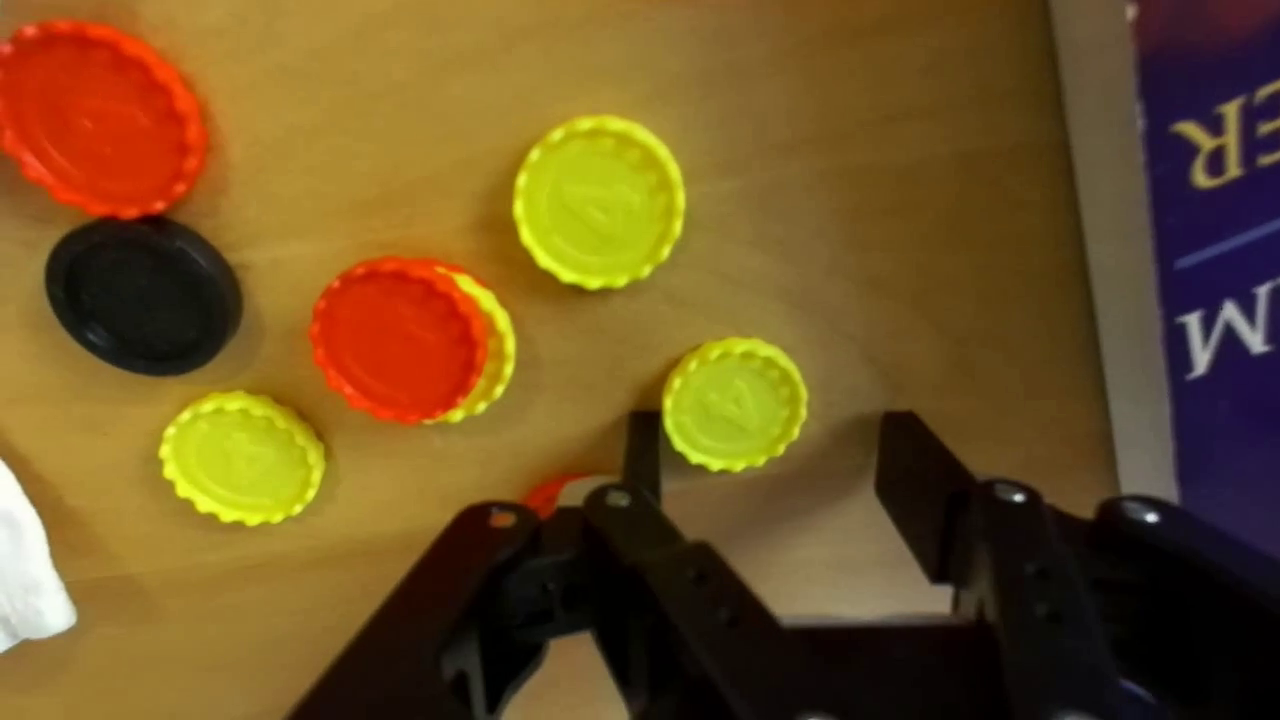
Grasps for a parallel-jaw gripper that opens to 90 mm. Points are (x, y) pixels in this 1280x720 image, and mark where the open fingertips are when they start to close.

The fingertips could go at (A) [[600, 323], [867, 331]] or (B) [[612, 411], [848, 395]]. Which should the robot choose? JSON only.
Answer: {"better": "B", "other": "slips"}

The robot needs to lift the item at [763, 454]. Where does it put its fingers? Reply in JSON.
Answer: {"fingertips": [[616, 438], [849, 363]]}

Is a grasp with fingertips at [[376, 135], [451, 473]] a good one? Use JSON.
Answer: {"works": true}

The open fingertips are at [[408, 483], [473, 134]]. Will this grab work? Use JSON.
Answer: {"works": true}

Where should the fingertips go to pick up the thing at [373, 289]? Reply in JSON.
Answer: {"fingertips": [[271, 259], [562, 382]]}

